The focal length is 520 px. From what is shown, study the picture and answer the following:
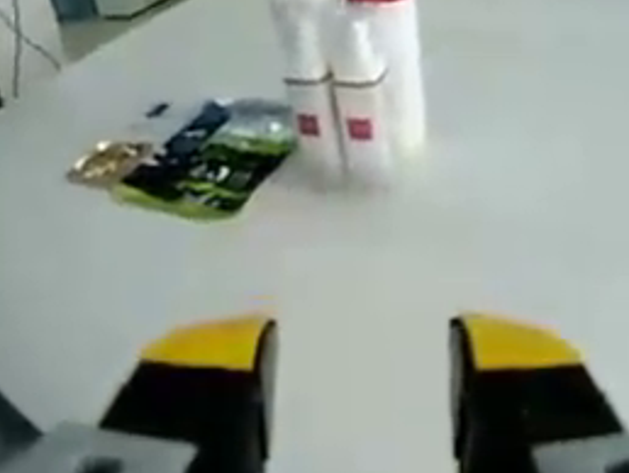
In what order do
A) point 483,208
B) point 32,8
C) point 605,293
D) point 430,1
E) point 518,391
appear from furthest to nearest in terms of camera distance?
1. point 32,8
2. point 430,1
3. point 483,208
4. point 605,293
5. point 518,391

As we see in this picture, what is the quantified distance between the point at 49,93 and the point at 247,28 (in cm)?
28.1

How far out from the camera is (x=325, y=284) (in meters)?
0.282

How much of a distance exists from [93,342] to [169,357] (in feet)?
0.653

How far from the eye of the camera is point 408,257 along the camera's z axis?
0.935 ft

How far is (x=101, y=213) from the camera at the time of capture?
364 millimetres

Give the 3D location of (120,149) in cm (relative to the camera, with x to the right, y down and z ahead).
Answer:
(-17.5, -7.0, 43.3)

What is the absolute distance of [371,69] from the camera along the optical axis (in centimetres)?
26.8

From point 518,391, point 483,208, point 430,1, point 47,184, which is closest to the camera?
point 518,391

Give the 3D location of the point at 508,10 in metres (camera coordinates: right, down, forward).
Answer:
(0.234, -0.263, 0.537)

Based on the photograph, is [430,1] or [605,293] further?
[430,1]

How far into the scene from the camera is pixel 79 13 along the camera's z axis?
382.0cm

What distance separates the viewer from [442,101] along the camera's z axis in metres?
0.405

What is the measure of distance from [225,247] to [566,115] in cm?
26.9

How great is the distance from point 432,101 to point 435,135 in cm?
5.4

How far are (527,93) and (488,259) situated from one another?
7.63 inches

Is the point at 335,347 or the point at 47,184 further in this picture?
the point at 47,184

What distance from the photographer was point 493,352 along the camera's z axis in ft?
0.311

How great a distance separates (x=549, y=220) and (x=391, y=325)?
0.377 ft

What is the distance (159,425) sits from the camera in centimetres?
8.0

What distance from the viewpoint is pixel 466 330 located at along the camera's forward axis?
0.104 metres

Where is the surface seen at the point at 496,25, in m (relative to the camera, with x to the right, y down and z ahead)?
(0.203, -0.227, 0.505)

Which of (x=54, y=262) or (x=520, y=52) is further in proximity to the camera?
(x=520, y=52)
